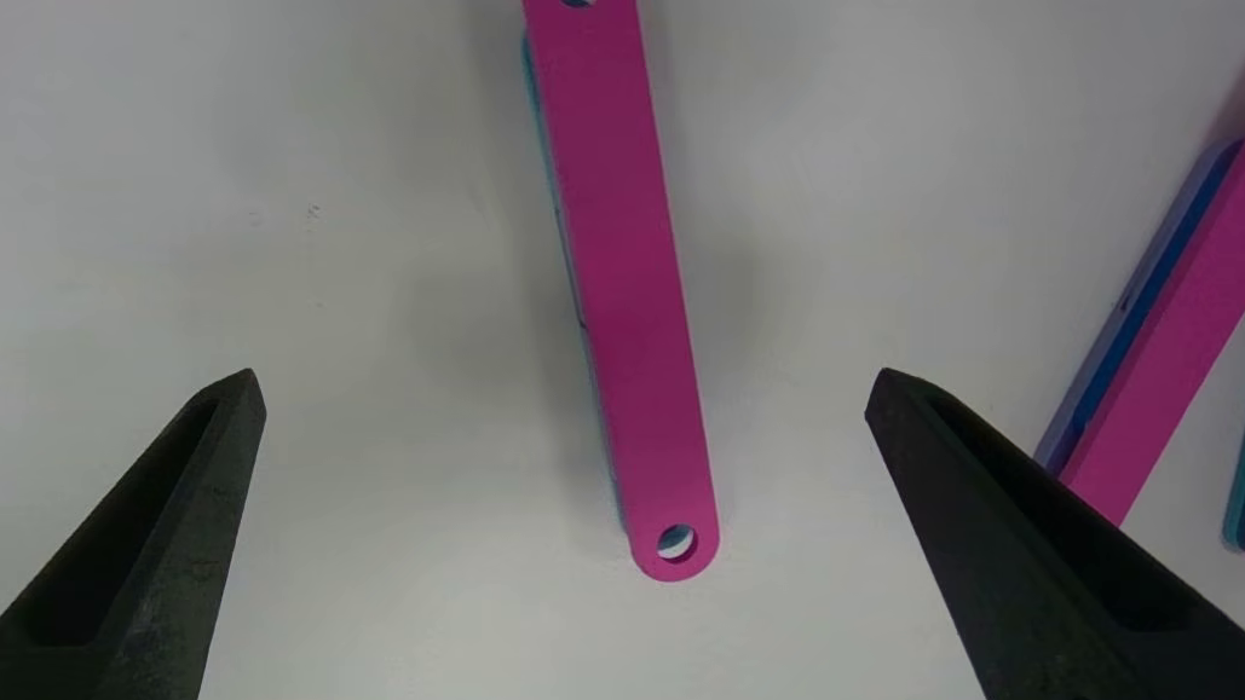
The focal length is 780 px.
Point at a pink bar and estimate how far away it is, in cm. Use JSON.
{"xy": [587, 44], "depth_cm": 14.1}
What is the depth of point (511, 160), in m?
0.156
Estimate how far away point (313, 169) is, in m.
0.152
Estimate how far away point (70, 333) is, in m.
0.154
